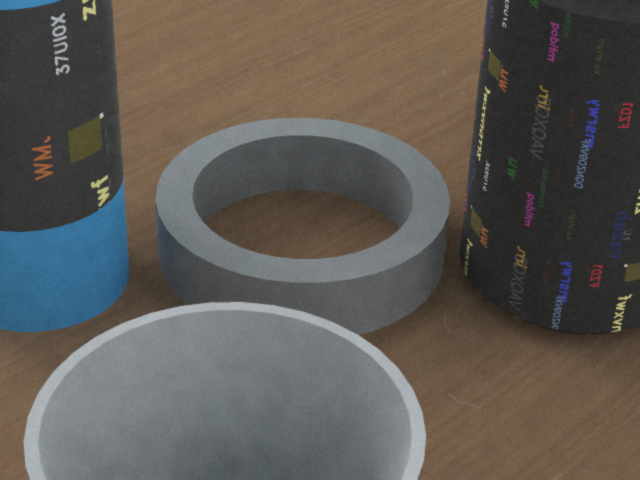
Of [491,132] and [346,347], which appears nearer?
[346,347]

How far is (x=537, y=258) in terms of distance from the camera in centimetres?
43.5

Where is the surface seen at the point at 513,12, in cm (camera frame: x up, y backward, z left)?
(6.6, -40.2, -5.6)

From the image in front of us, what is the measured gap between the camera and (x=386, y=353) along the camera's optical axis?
444 mm

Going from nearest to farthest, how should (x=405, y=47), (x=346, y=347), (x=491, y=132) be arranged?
(x=346, y=347)
(x=491, y=132)
(x=405, y=47)

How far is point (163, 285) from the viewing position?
47.0 centimetres

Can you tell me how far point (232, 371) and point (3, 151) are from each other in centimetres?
11.8

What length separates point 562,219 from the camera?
0.423 meters

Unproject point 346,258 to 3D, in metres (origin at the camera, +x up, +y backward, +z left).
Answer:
(-0.006, -0.445, -0.009)

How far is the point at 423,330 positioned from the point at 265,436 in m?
0.123

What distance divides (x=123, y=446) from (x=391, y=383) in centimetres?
6.9

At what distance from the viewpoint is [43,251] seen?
43.0 cm

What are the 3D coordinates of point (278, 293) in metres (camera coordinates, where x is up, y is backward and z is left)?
(-0.017, -0.437, 0.013)

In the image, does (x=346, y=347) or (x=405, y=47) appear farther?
(x=405, y=47)

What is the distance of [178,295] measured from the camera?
18.27 inches

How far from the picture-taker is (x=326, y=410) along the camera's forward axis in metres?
0.331

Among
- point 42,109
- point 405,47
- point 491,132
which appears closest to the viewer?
point 42,109

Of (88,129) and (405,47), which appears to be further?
(405,47)

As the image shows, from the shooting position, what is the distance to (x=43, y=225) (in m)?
0.425

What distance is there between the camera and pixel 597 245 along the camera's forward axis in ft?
1.398

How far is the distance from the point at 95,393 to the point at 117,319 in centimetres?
13.8

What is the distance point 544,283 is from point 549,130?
5.5 centimetres

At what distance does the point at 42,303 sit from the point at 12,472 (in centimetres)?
6.5
